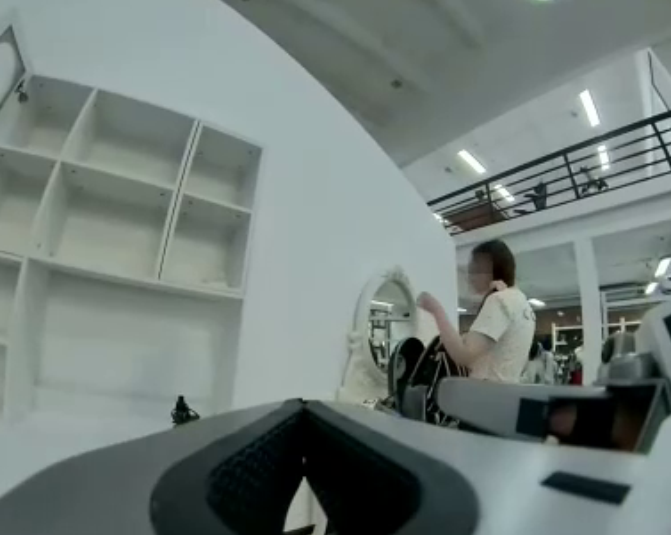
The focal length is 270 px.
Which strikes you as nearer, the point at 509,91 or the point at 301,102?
the point at 301,102

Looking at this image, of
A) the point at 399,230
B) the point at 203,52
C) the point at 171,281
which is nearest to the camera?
the point at 171,281

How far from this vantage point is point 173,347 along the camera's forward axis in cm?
91.8

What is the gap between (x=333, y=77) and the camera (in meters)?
4.319

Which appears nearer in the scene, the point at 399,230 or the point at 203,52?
the point at 203,52

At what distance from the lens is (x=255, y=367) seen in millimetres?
1087

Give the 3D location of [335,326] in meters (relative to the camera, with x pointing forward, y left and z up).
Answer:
(1.403, -0.003, -0.311)

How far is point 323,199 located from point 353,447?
1478mm

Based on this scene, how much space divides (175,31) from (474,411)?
1.942 metres

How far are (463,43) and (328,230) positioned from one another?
480.3cm

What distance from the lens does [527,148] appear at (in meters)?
4.814

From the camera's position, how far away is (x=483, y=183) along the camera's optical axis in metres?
4.101

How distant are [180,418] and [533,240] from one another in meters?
4.535

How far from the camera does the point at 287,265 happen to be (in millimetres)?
1267

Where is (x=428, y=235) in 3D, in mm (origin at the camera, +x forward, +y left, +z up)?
(2143, -752, 257)

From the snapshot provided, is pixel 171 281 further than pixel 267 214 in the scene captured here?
No

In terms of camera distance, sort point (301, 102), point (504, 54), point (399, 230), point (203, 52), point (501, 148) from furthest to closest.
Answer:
point (501, 148) > point (504, 54) > point (399, 230) > point (301, 102) > point (203, 52)

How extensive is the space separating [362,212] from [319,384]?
3.431 ft

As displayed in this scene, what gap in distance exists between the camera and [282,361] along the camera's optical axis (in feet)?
3.858

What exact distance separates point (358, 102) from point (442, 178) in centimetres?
250.2

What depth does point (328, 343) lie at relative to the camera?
1359mm

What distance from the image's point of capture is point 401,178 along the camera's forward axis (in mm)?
2060

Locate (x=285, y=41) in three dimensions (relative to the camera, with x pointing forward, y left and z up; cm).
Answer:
(366.5, 73.1, 382.5)
